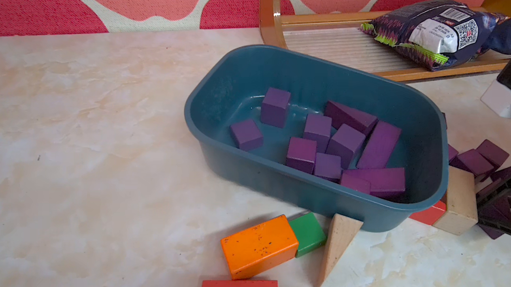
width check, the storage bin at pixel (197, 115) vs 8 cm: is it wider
yes
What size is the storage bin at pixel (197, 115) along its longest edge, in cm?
Roughly 23.4 cm.
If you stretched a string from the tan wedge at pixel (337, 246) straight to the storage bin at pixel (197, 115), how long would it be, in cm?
Best guess: 17.4 cm.
